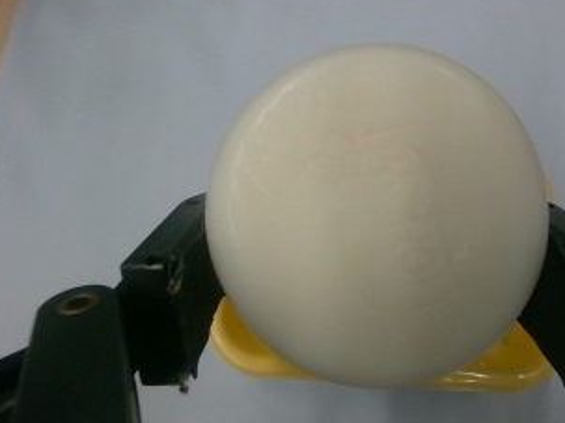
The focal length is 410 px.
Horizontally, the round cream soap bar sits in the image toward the right.
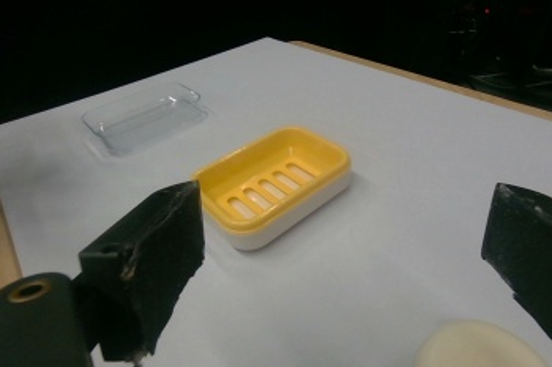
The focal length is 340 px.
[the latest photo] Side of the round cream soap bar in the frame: right.
